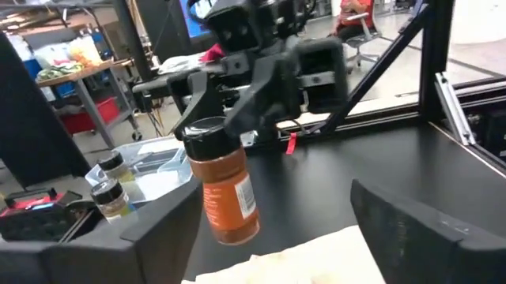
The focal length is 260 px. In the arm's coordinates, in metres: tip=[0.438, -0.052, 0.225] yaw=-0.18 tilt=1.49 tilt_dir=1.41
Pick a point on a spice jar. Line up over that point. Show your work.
Spice jar: pixel (215, 150)
Where the gripper would land: below the image
Offset right in the image ≈ -0.044 m
Offset up in the image ≈ 0.080 m
Image right, in the arm's axes = (cos(yaw), sin(yaw)) = (cos(-0.18), sin(-0.18)) = (0.984, -0.179)
Image up, in the arm's axes = (-sin(yaw), cos(yaw)) = (0.179, 0.984)
Move = offset right * image right + offset up * image up = -0.044 * (0.984, -0.179) + 0.080 * (0.179, 0.984) = (-0.029, 0.087) m
Goal = tip + move = (0.438, -0.052) + (-0.029, 0.087) = (0.409, 0.035) m
Distance to move = sqrt((-0.029)^2 + 0.087^2) = 0.092 m
Lined up before the move (within 0.02 m)? 0.092 >= 0.02, so no
